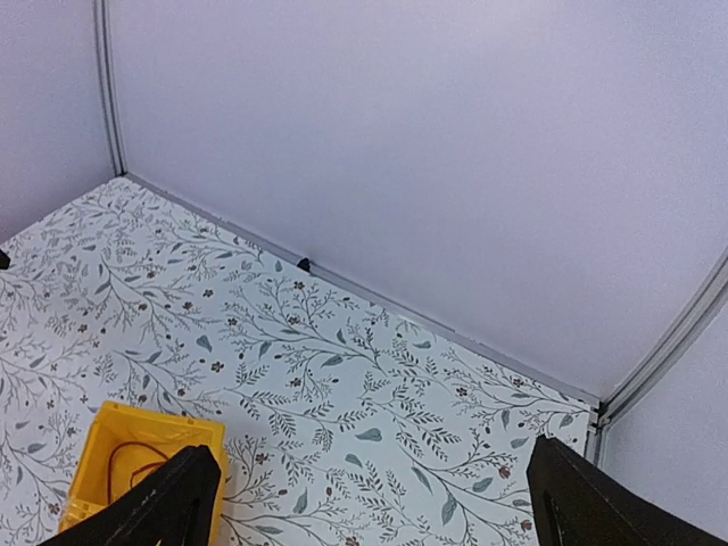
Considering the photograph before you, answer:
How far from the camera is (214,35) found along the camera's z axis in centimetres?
52.0

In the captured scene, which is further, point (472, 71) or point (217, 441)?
point (472, 71)

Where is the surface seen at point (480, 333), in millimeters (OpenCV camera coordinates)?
(177, 98, 576)

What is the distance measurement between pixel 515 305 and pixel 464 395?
0.477 feet

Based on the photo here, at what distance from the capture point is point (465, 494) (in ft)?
1.266

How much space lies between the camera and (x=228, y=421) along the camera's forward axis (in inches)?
16.53

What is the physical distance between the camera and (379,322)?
22.77 inches

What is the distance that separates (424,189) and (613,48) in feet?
0.968

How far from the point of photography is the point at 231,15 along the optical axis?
48.6 centimetres

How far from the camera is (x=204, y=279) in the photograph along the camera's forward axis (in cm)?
59.6

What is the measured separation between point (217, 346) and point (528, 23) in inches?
21.70

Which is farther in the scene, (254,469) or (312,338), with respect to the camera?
(312,338)

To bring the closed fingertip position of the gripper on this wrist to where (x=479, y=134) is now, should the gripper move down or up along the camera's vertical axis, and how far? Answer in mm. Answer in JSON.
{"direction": "up", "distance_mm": 212}

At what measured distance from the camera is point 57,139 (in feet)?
2.182

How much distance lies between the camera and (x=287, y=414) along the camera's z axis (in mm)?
442

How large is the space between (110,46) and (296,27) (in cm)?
55.3

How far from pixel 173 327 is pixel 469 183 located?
45.3cm

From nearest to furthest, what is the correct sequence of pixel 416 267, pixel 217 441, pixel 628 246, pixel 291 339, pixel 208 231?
pixel 217 441 → pixel 628 246 → pixel 291 339 → pixel 416 267 → pixel 208 231

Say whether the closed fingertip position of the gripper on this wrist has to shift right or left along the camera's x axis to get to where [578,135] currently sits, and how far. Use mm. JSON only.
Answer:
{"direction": "right", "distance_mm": 233}

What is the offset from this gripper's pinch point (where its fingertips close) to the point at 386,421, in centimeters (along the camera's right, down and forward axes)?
(2.4, 13.4, 35.9)

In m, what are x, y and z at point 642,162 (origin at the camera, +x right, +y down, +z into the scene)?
(0.303, -0.119, 0.340)

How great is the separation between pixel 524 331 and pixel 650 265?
0.684ft

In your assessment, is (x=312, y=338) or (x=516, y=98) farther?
(x=312, y=338)

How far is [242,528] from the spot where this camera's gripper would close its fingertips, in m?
0.342

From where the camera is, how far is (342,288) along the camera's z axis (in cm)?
63.1

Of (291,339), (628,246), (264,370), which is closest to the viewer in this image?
(628,246)

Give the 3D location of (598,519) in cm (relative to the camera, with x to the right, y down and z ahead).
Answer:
(5.0, 5.3, 6.0)
